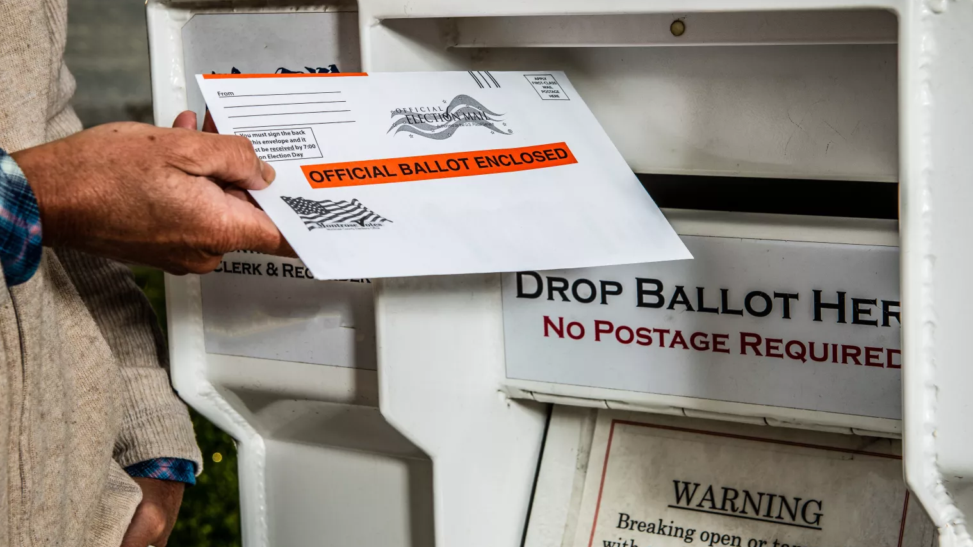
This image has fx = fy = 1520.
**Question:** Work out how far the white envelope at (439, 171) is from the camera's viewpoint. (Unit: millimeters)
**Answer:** About 838 millimeters

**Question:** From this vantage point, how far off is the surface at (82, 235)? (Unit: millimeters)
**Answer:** About 774 millimeters

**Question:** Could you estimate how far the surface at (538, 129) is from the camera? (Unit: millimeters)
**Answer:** About 884 millimeters

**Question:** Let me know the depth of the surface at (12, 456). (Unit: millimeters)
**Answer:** About 796 millimeters

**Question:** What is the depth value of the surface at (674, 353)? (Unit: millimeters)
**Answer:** About 934 millimeters

